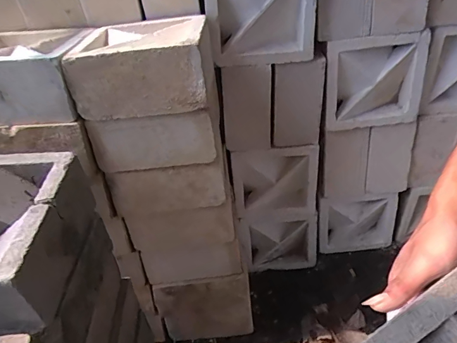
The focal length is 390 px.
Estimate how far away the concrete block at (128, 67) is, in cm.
64.4
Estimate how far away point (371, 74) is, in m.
0.805
